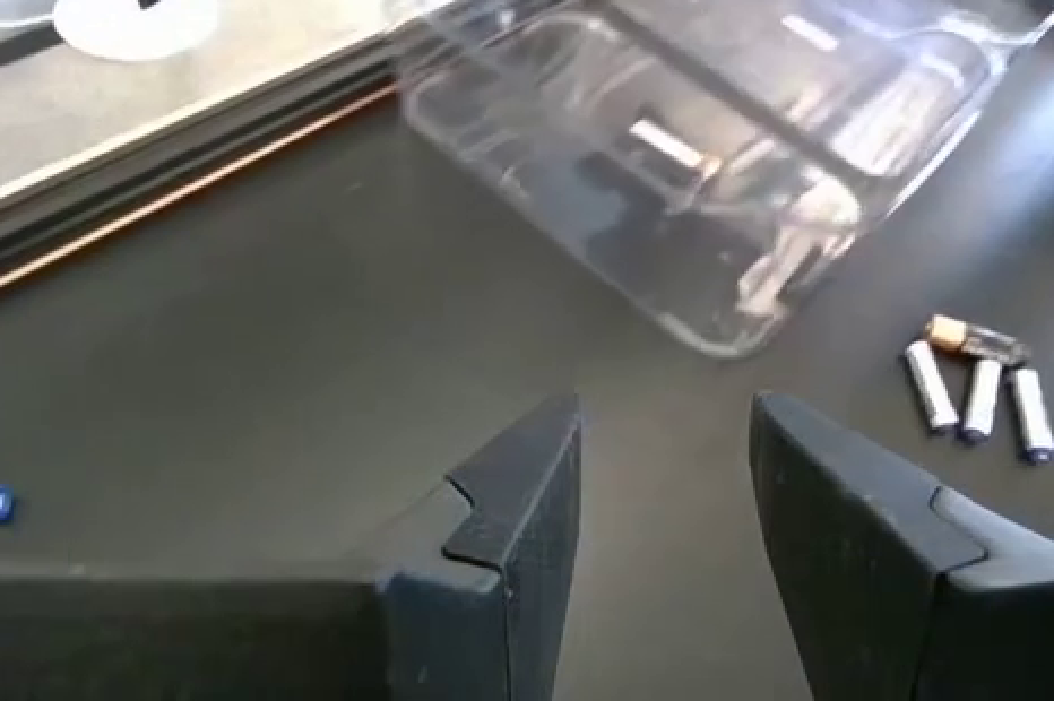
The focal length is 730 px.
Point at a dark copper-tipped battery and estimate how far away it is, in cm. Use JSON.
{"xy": [962, 338], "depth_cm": 35.0}
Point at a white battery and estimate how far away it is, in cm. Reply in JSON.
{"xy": [982, 396], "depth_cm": 33.7}
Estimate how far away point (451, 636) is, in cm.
4.4
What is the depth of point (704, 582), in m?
0.275
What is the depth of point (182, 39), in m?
1.603
